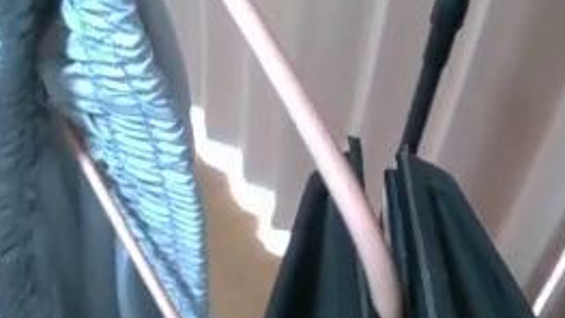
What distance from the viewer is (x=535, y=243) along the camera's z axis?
87.1 cm

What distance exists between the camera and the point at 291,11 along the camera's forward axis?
1.081 metres

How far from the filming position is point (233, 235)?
1508mm

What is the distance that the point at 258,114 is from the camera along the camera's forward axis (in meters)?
1.363

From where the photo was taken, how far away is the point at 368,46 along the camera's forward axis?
3.531 feet

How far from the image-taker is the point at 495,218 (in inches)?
36.40

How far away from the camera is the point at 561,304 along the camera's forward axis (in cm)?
86.2

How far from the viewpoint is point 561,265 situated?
839 mm

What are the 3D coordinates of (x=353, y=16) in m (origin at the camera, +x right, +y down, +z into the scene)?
(0.108, -0.211, 1.051)

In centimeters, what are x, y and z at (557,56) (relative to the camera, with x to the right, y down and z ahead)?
(29.6, -10.9, 74.0)

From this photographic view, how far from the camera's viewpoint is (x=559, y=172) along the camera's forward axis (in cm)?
79.7
